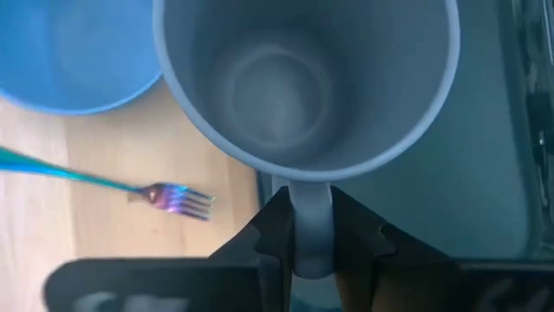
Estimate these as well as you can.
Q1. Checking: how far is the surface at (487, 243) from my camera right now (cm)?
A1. 31.3 centimeters

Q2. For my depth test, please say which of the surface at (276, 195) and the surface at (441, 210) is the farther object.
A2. the surface at (441, 210)

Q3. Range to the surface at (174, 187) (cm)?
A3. 24.6 centimeters

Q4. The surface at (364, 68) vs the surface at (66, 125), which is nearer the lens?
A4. the surface at (364, 68)

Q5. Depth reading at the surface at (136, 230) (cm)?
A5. 23.8 centimeters

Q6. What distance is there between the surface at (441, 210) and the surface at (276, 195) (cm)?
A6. 28.0 centimeters

